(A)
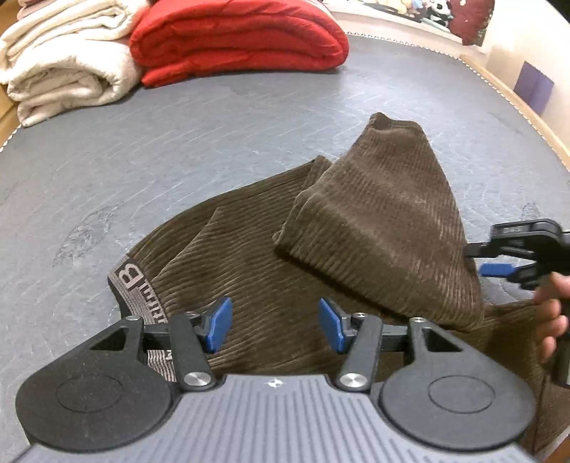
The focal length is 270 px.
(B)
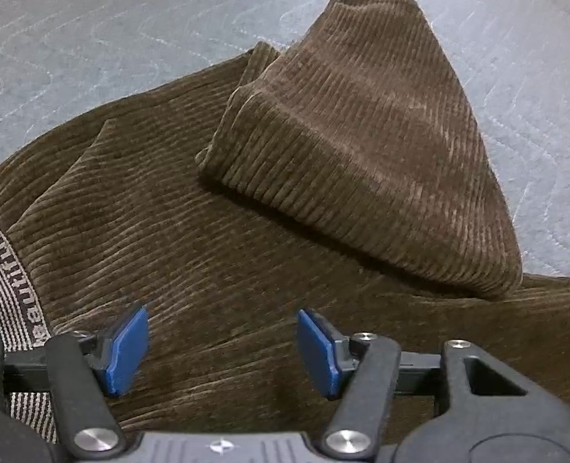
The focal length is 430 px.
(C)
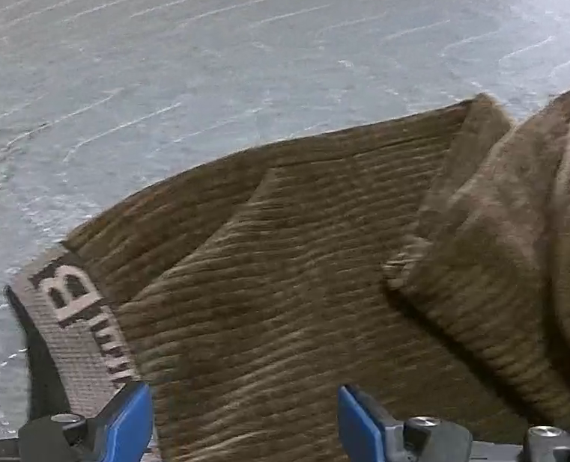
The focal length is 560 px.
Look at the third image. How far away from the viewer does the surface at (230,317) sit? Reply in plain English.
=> The surface at (230,317) is at a depth of 26.4cm.
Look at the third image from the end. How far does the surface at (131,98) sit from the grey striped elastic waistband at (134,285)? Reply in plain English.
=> The distance from the grey striped elastic waistband at (134,285) to the surface at (131,98) is 58.7cm.
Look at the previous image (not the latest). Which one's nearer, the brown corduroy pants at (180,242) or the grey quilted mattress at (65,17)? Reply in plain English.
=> Comparing the brown corduroy pants at (180,242) with the grey quilted mattress at (65,17), the nearer to the camera is the brown corduroy pants.
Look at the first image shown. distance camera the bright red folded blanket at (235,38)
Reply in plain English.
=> The picture puts the bright red folded blanket at (235,38) at a depth of 53.1cm.
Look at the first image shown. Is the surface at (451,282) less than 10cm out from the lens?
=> no
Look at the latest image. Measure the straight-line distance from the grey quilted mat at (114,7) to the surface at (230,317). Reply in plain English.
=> The 3D distance between the grey quilted mat at (114,7) and the surface at (230,317) comes to 31.7cm.
